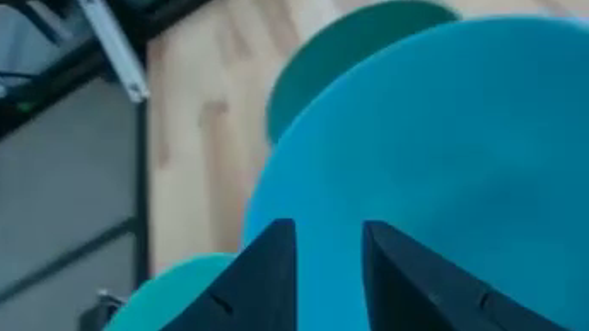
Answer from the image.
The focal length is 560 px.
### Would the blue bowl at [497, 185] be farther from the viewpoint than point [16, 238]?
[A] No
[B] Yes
[A] No

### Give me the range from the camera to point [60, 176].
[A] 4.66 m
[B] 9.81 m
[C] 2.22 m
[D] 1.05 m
[C] 2.22 m

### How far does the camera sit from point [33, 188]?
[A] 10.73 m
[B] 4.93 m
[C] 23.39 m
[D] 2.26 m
[D] 2.26 m

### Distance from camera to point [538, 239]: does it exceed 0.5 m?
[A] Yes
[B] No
[B] No

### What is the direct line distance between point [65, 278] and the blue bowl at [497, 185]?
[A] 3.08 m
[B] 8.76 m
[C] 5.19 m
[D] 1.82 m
[D] 1.82 m

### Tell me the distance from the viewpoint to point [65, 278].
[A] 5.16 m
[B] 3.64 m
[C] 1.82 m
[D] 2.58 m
[C] 1.82 m

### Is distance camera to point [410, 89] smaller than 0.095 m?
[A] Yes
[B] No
[B] No

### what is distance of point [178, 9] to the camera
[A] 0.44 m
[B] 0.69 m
[B] 0.69 m

